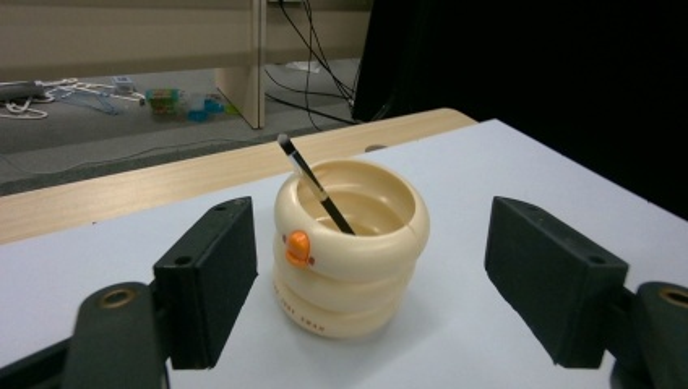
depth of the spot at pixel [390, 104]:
57.3 in.
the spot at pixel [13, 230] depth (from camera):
12.3 in.
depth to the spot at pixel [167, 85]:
78.7 in.
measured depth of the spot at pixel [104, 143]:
59.1 in.
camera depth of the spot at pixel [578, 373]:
10.2 in.
